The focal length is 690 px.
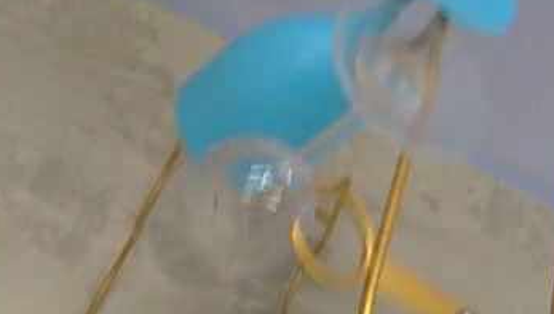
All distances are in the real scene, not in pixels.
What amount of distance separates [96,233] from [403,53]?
1.134ft

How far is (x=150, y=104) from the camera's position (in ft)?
2.087

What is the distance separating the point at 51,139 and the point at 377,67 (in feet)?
1.235

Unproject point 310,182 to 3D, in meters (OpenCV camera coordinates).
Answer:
(0.014, 0.012, 0.333)

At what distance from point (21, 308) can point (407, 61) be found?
13.82 inches

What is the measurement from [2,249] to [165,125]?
19.8 centimetres

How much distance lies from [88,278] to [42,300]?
4.3 cm

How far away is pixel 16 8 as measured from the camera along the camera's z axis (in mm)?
612

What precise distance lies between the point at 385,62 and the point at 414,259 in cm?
46.4

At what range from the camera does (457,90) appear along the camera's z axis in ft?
0.931

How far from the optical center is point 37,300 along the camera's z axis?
1.629ft

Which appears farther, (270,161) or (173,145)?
(173,145)

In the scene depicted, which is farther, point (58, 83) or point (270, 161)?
point (58, 83)

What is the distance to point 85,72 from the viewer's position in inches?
24.26

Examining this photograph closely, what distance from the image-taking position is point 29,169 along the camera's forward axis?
1.785ft

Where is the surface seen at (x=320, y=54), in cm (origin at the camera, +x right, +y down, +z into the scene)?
(1.9, -5.0, 36.1)

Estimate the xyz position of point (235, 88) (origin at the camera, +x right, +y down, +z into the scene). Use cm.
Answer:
(-2.4, -3.7, 37.8)

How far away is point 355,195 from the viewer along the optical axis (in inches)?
26.76

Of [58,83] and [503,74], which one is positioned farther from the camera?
[503,74]

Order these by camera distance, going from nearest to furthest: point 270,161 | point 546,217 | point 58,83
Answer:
point 270,161 → point 58,83 → point 546,217

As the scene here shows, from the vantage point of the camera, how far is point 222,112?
383 mm

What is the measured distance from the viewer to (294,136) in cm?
37.7

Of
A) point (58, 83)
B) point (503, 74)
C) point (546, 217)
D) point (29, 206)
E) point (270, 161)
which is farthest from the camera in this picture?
point (546, 217)
